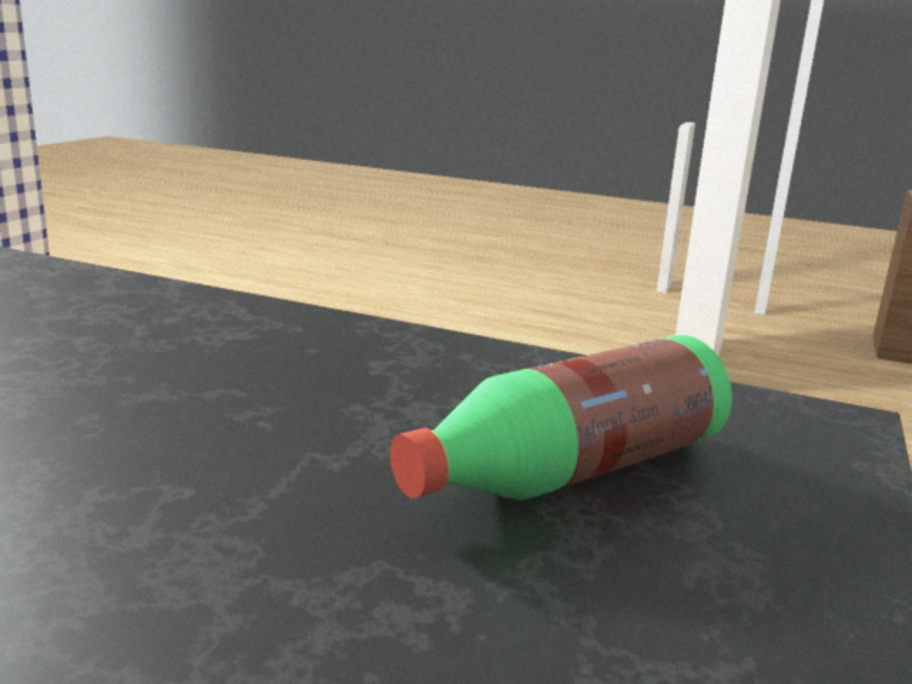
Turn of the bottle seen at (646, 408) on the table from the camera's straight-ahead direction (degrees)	54
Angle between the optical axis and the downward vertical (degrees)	69
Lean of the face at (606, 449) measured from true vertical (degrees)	4
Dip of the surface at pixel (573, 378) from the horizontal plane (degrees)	17
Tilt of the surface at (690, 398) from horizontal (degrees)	68
